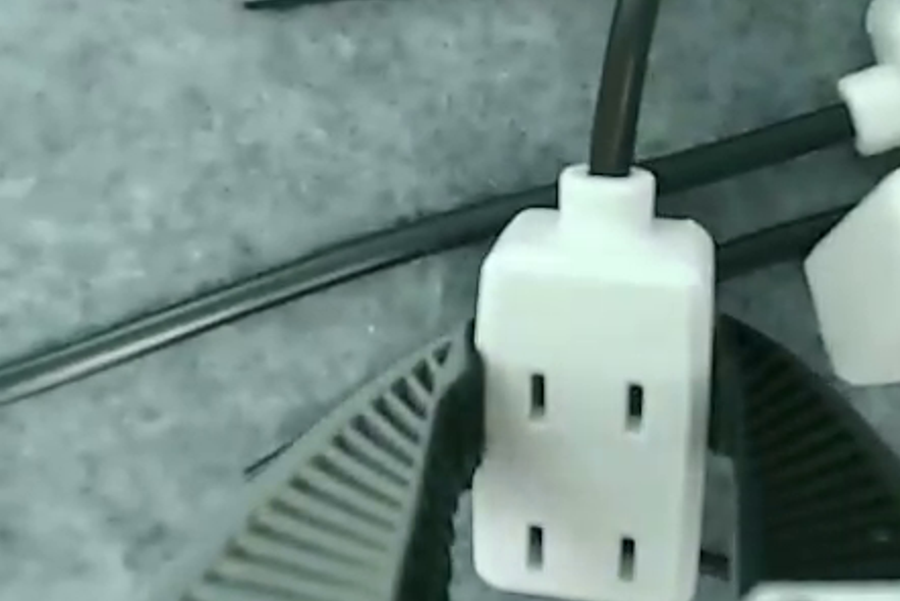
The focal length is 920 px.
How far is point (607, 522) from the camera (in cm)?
11.2
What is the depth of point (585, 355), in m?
0.108
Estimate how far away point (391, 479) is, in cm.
9.2
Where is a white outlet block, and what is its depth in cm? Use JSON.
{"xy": [593, 441], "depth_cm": 11.0}
